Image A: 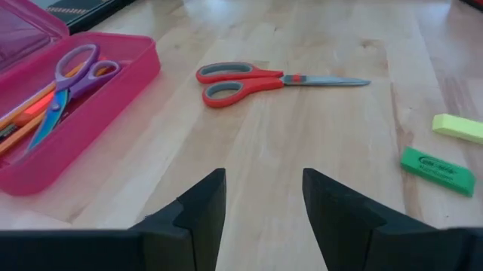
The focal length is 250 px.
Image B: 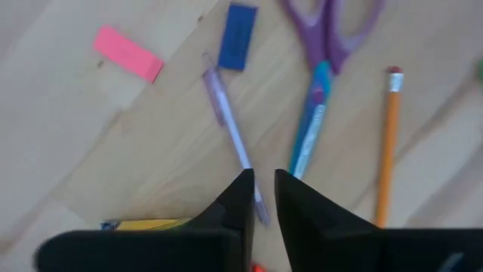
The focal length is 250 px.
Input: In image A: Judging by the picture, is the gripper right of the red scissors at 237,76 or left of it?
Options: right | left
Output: right
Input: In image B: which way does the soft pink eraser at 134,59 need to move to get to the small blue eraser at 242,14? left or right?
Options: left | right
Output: right
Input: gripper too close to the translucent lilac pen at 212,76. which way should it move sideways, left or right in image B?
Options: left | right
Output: right
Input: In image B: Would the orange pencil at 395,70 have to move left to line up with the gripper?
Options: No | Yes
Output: Yes
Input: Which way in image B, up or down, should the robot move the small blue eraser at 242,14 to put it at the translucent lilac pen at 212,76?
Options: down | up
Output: down
